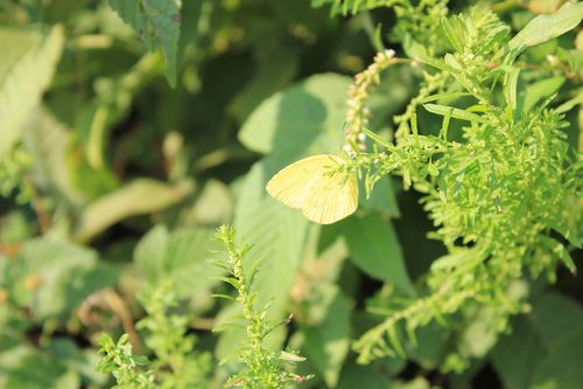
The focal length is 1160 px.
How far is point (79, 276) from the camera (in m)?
0.544
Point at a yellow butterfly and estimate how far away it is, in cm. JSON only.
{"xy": [316, 188], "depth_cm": 35.5}
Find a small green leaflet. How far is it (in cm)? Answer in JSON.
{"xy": [454, 112], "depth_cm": 33.1}
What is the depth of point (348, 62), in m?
0.592
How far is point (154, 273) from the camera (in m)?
0.540
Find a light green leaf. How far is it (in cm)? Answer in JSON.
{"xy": [269, 237], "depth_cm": 45.8}
